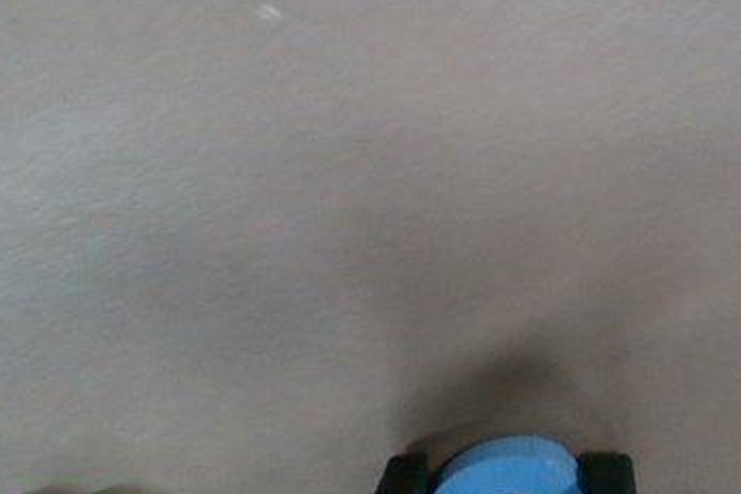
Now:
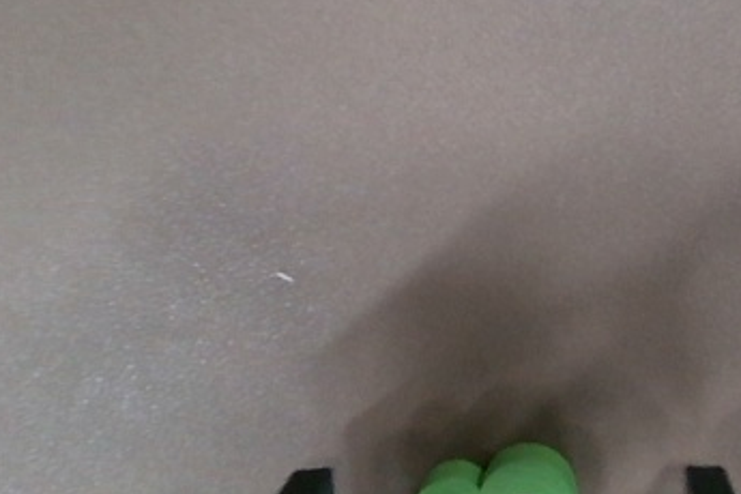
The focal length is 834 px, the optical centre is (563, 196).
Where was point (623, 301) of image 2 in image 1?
[230, 379]
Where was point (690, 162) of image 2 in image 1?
[319, 261]
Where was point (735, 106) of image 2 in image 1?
[373, 219]
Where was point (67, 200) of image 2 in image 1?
out of view
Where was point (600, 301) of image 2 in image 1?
[207, 374]
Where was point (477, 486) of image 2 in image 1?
out of view
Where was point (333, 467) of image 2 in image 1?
out of view
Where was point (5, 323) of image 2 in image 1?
out of view
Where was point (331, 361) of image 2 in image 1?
out of view
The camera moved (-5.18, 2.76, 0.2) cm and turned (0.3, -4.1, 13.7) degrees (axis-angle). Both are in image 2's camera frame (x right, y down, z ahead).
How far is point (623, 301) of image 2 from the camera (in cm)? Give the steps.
Match in image 1: (230, 379)
Lens distortion: small
With the camera's turn undone = (230, 379) rotated by (-0.3, 4.1, -13.7) degrees = (348, 444)
Shift in x = 348 - 623 = -275 px
Pixels from centre = 348 - 563 = -215 px
Depth = (focal length * move right - pixels from centre * move ahead) / shift = (834 * (-5.18) - (-215) * 0.2) / (-275) = (-4320.12 - (-43)) / (-275) = -4277.12 / (-275) = 15.6 cm
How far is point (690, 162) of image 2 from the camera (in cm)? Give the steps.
Match in image 1: (319, 261)
Lens distortion: small
With the camera's turn undone = (319, 261) rotated by (-0.3, 4.1, -13.7) degrees = (404, 312)
Shift in x = 404 - 690 = -286 px
Pixels from centre = 404 - 563 = -159 px
Depth = (focal length * move right - pixels from centre * move ahead) / shift = (834 * (-5.18) - (-159) * 0.2) / (-286) = (-4320.12 - (-31.8)) / (-286) = -4288.32 / (-286) = 15.0 cm
